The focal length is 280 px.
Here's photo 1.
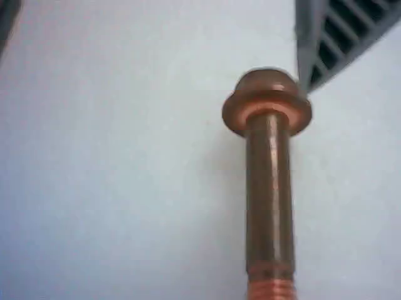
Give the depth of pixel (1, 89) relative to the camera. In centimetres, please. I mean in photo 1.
Estimated at 17.0 cm.
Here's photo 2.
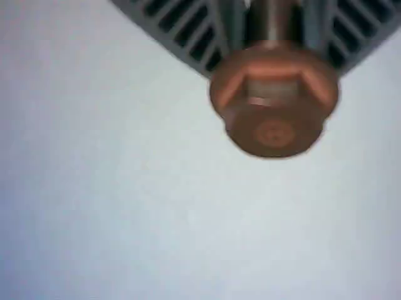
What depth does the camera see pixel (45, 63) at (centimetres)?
The camera is 29.4 cm from pixel (45, 63).
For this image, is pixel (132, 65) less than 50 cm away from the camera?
yes
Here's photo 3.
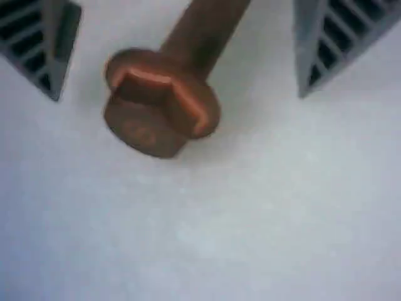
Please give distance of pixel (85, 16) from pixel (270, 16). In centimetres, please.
I get 7.5 cm.
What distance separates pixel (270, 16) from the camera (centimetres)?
It's about 11.9 cm away.
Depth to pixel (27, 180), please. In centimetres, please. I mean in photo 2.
32.3 cm or so.
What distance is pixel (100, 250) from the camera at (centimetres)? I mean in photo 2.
About 31.5 cm.
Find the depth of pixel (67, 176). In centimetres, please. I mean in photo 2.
I'd say 31.0 cm.
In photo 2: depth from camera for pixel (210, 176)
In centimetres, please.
27.4 cm, roughly.
